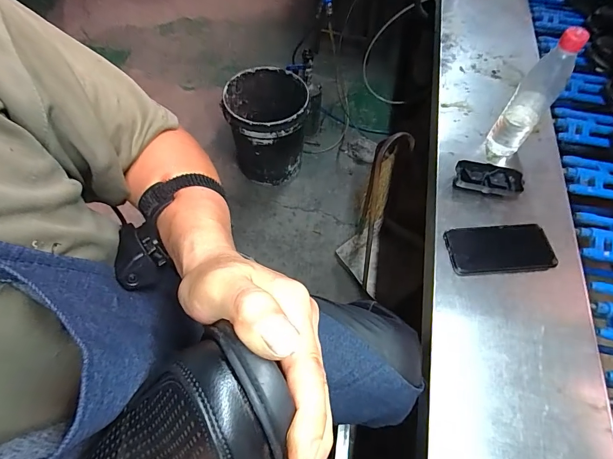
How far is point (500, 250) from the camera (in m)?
0.557
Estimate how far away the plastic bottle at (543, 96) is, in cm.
59.5
